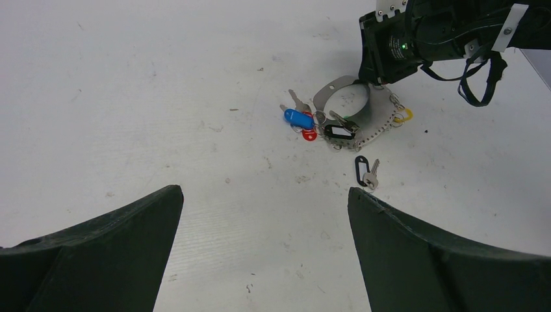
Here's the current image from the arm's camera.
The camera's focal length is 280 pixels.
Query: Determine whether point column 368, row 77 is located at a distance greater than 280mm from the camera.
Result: yes
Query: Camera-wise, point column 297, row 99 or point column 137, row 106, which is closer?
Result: point column 137, row 106
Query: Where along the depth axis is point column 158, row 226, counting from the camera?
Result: 118mm
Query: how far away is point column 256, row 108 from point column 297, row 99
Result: 71mm
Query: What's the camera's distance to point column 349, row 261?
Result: 353mm
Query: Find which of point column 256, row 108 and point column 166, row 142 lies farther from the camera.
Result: point column 256, row 108
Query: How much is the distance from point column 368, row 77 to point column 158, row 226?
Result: 421mm
